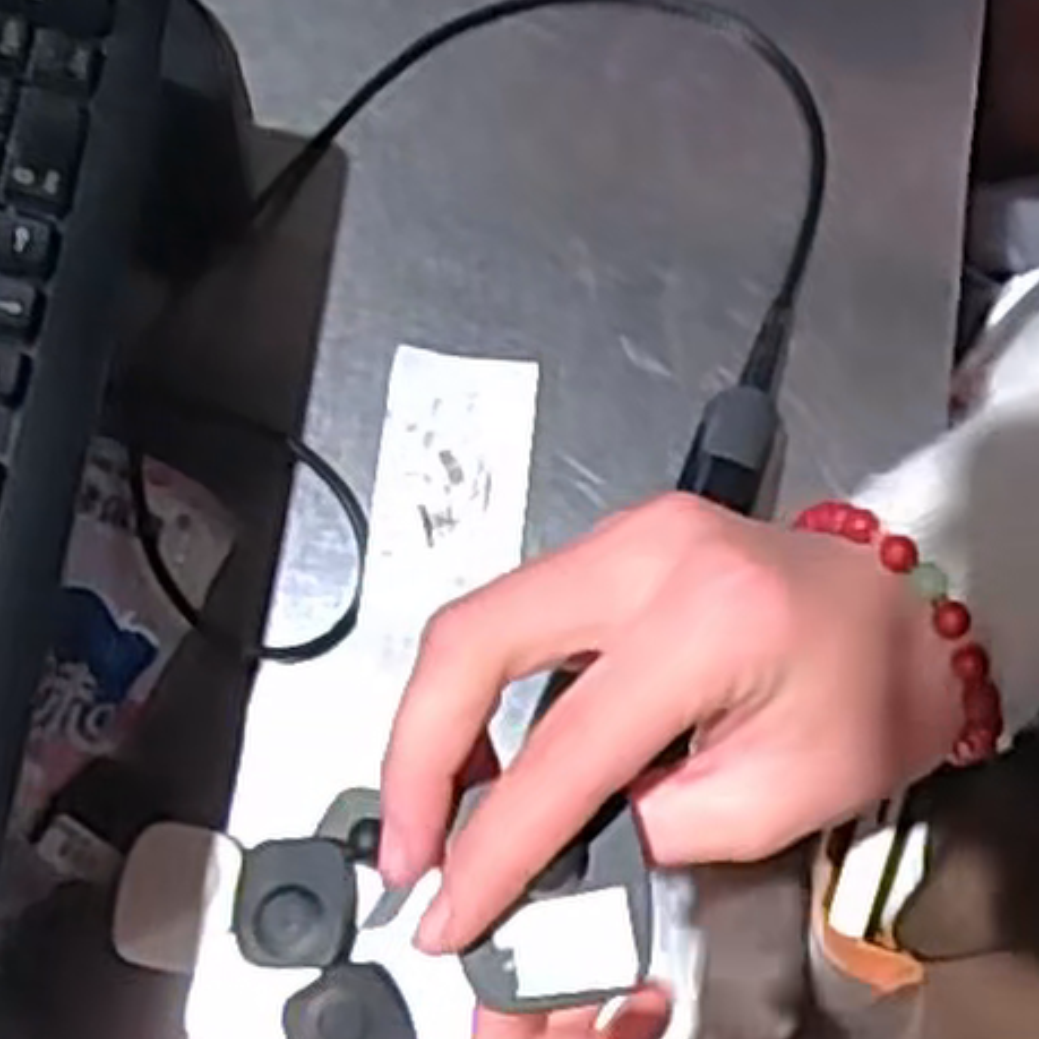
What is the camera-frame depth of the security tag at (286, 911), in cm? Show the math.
Edge pixels: (294, 839), (294, 969)
True size across the view ≈ 4.4 cm
Size in pixels = 969 - 839 = 130 px
Focal length ≈ 1670 px
Distance = focal length × true size / size in pixels = 1670 × 4.4 / 130 = 56.5 cm
